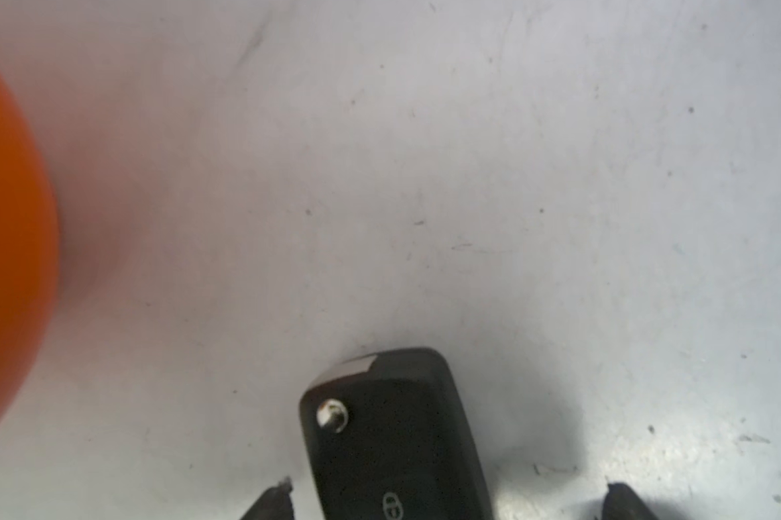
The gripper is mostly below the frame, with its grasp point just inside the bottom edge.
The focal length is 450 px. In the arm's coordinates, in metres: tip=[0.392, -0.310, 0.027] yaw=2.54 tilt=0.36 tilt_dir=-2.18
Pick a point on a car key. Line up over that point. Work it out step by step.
Car key: at (397, 471)
Going straight down, the gripper lands at: (435, 501)
Error right in the image: about -0.008 m
Error up in the image: about 0.009 m
Image right, in the arm's axes = (cos(yaw), sin(yaw)) = (cos(2.54), sin(2.54)) = (-0.824, 0.566)
Image up, in the arm's axes = (-sin(yaw), cos(yaw)) = (-0.566, -0.824)
Move = error right * image right + error up * image up = -0.008 * (-0.824, 0.566) + 0.009 * (-0.566, -0.824) = (0.001, -0.012) m
New position = tip + move = (0.392, -0.310) + (0.001, -0.012) = (0.393, -0.322) m
Distance to move = sqrt(0.001^2 + (-0.012)^2) = 0.012 m
Lined up before moving (within 0.02 m)? 0.012 < 0.02, so yes
